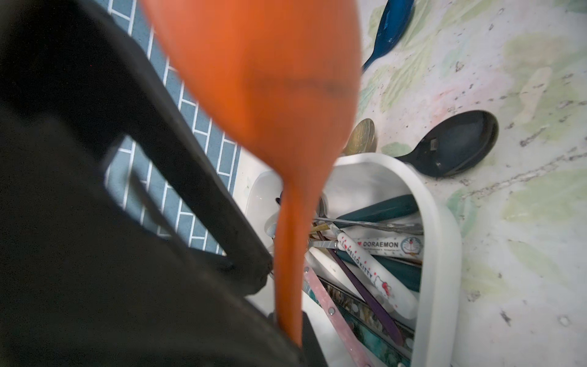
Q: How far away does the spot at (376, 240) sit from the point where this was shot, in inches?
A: Roughly 6.5in from the viewpoint.
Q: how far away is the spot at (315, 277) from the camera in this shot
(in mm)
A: Looks like 208mm.
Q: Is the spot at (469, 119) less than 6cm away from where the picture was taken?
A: no
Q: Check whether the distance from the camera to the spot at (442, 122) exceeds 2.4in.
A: yes
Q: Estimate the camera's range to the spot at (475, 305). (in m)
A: 0.123m or so.
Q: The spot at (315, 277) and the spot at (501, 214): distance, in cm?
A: Straight line: 14.8cm.
